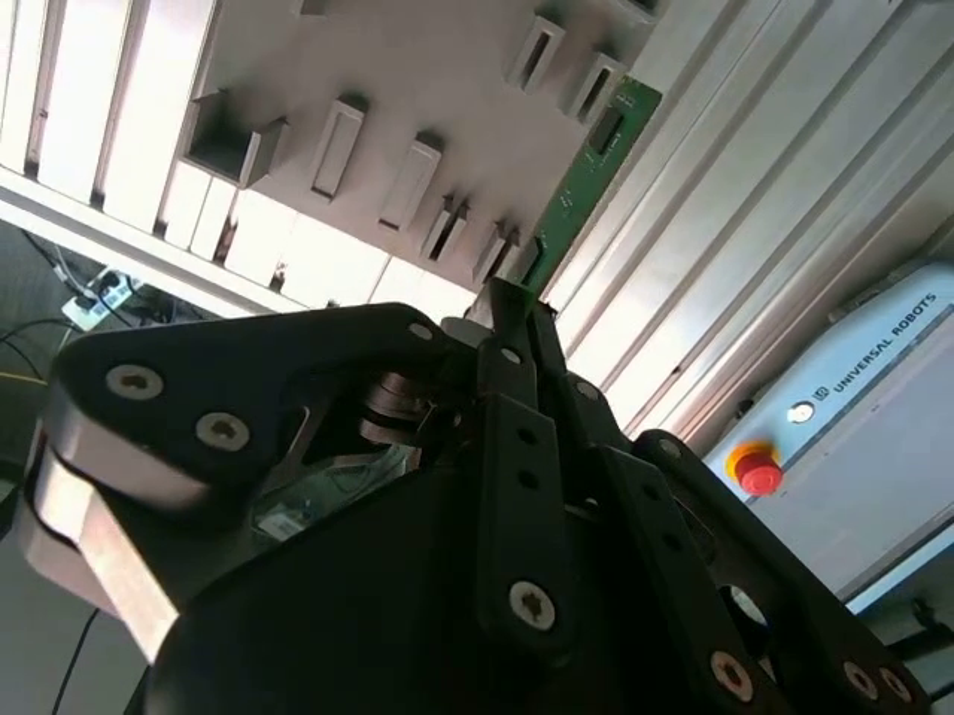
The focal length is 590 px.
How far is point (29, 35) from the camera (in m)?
0.32
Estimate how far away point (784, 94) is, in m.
0.33
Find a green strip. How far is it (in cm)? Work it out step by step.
Location: (611, 140)
Endpoints: (526, 283), (644, 84)
Size in pixels = sqrt((644 - 526)^2 + (283 - 84)^2) = 231 px
Actual size ≈ 6.1 cm
Distance from the camera = focal length * actual size / size in pixels = 590 * 6.1 / 231 = 15.6 cm
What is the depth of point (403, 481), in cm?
8.5
